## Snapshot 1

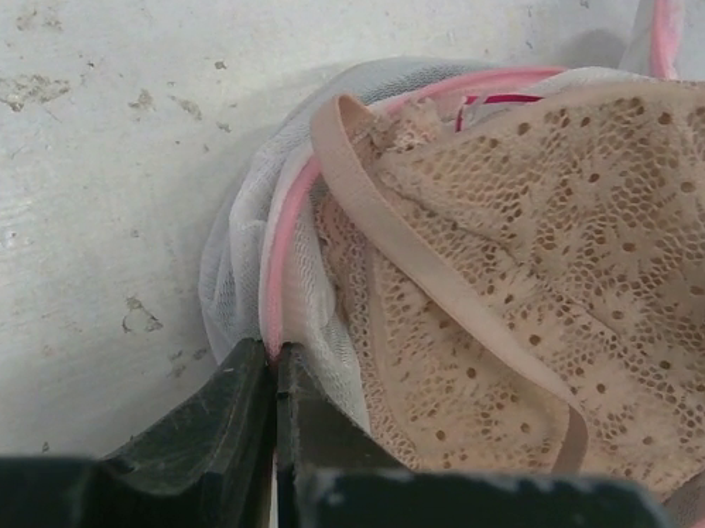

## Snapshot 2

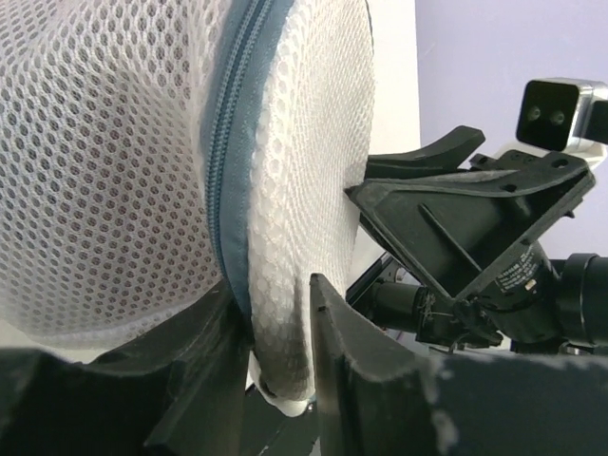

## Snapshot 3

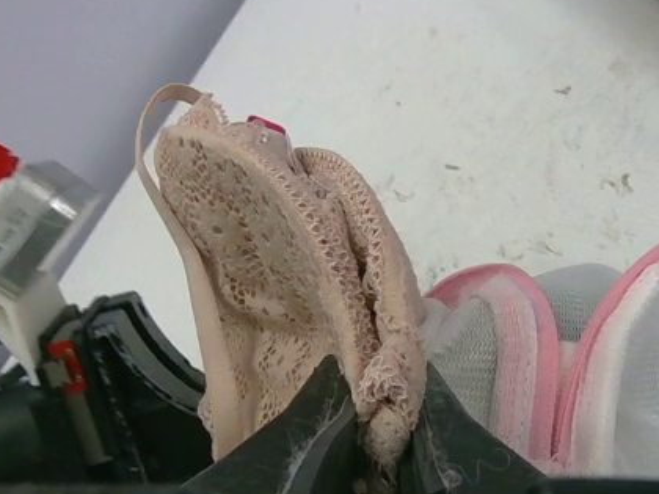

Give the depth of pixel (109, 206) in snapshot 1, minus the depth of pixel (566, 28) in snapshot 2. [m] -0.404 m
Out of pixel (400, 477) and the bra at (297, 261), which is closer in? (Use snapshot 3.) pixel (400, 477)
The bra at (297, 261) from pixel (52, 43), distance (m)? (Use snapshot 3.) about 0.675 m
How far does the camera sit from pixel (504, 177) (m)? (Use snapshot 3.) about 0.451 m
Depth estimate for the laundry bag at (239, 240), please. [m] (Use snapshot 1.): about 0.149 m
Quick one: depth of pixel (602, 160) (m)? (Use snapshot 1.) about 0.149 m
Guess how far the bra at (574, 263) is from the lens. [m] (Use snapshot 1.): about 0.159 m
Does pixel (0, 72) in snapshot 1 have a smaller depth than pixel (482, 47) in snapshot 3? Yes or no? yes
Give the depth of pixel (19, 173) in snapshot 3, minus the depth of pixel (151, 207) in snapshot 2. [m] 0.103 m
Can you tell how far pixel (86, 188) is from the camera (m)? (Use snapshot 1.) about 0.191 m
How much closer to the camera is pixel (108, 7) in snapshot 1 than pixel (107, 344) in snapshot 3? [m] 0.052 m
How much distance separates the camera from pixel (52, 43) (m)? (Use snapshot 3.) about 0.719 m
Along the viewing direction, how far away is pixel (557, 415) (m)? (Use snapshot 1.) about 0.165 m
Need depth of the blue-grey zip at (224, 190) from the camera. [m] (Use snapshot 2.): about 0.096 m
